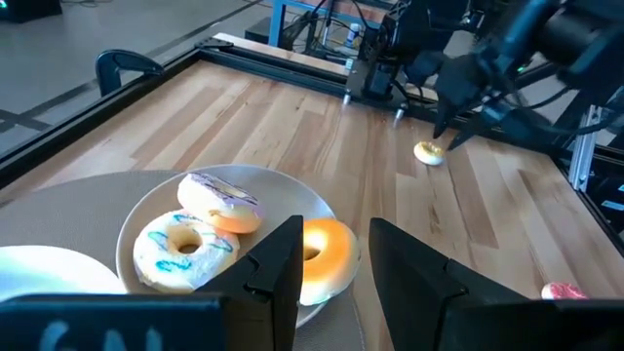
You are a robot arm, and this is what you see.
<question>Need to know the nearer one: the surface at column 393, row 217 or the surface at column 297, row 61.</question>
<answer>the surface at column 393, row 217</answer>
<question>What distance is the surface at column 47, row 58 from the camera at?</question>
<answer>243.7 cm</answer>
<question>Say the depth of the surface at column 107, row 91.</question>
<answer>53.9 cm</answer>
<question>Is the surface at column 499, row 36 further back in the scene than the surface at column 550, row 211? Write 1 for yes and 0 for no.</question>
<answer>0</answer>
<question>i need the depth for the surface at column 572, row 86</question>
<answer>31.1 cm</answer>
<question>What is the distance between the surface at column 47, row 58 and the surface at column 107, row 91, measured point to point?</question>
<answer>268.5 cm</answer>
<question>How far apart are the surface at column 499, row 36 and the surface at column 393, row 217 in real space, point to point?</question>
<answer>23.7 cm</answer>
